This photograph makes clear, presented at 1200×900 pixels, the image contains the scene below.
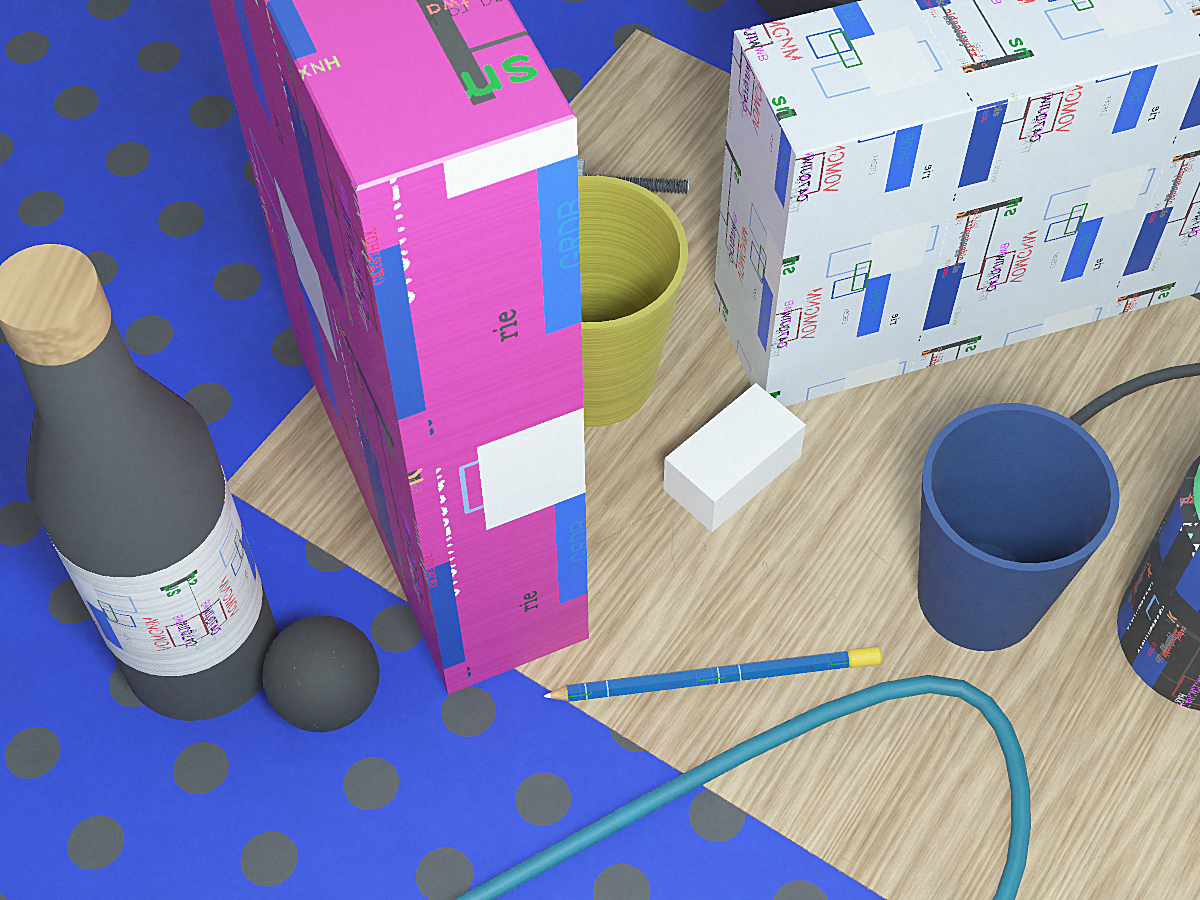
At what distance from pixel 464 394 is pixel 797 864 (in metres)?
0.235

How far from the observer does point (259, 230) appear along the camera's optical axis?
813 mm

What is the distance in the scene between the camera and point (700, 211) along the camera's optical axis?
0.816m

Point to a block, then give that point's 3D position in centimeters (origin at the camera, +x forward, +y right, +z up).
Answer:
(733,457), at (72.0, 5.2, -0.3)

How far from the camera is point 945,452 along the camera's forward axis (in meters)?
0.661

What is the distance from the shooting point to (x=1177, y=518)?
62.5cm

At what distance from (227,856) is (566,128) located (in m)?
0.331

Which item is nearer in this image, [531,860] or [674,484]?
[531,860]

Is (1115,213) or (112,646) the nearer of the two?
(112,646)

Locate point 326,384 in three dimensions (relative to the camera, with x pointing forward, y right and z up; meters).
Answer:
(0.712, -0.106, 0.025)

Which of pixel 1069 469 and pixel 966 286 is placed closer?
pixel 1069 469

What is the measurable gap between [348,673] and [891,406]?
25.5 cm

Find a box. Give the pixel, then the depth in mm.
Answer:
[433,296], 490 mm

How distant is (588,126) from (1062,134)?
0.253 meters

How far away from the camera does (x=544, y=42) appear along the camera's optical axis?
2.863 feet

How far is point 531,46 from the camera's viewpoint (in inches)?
18.38

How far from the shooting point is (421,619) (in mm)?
686

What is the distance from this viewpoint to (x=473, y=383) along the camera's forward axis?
531 mm

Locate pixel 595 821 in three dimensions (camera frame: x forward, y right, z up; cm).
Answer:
(66.1, -0.2, -13.4)
